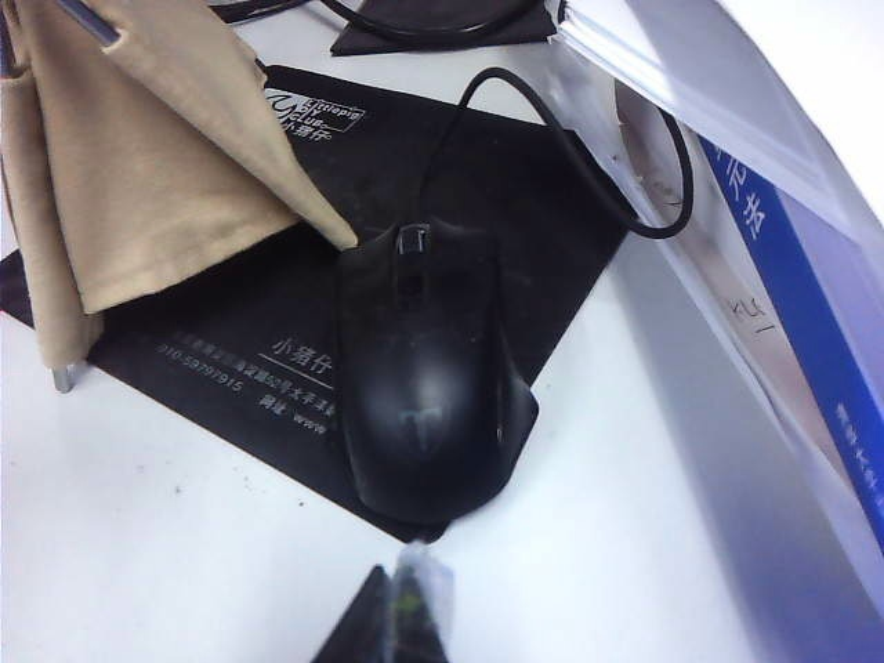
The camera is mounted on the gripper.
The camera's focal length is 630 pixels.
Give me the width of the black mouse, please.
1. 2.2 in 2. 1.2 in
1
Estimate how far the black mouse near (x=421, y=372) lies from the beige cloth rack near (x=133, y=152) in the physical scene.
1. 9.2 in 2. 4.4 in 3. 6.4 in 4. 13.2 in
2
